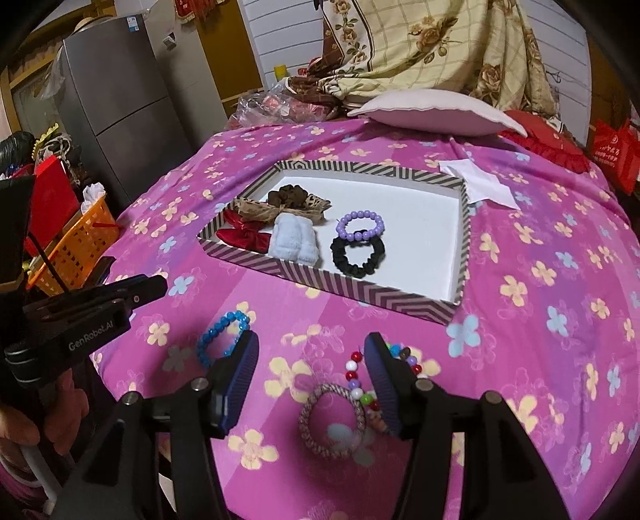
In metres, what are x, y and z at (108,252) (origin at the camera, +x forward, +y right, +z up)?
(0.446, -0.487, 0.051)

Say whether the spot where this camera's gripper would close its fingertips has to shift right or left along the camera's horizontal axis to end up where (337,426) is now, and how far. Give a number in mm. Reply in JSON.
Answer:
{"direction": "right", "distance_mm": 22}

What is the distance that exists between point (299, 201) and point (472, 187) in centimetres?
27.0

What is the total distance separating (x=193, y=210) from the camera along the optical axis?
446 millimetres

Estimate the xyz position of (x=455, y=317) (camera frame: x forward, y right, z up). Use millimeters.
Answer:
(202, 141, -42)

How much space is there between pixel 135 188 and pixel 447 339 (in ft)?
4.88

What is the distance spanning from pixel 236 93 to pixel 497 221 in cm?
150.9

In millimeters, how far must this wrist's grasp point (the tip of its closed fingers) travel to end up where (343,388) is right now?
85

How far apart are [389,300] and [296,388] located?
0.11 m

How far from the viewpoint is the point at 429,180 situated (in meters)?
0.32

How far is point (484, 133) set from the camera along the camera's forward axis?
0.40 metres

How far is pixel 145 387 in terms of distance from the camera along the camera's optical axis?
8.54 inches

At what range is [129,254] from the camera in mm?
413

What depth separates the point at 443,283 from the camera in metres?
0.23

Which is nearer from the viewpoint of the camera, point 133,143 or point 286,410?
point 286,410

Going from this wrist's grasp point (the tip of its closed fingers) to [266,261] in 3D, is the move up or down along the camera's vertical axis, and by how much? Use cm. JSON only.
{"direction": "up", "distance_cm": 5.0}

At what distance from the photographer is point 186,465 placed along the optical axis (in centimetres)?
4.2

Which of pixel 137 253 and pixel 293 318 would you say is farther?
pixel 137 253

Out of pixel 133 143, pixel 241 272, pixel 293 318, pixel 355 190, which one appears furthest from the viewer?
pixel 133 143

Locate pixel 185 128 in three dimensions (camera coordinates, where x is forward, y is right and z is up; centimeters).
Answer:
(143.6, -93.4, 109.8)

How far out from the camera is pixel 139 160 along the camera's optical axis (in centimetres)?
101.8

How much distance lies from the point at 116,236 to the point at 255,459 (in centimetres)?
61.8

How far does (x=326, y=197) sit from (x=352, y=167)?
0.07 meters

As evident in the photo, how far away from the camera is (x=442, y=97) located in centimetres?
39.2

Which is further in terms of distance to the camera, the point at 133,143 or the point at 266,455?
the point at 133,143

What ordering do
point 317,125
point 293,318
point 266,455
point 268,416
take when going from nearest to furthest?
1. point 266,455
2. point 268,416
3. point 293,318
4. point 317,125

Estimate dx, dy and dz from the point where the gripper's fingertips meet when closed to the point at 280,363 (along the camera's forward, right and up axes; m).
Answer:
(0.087, -0.027, -0.047)
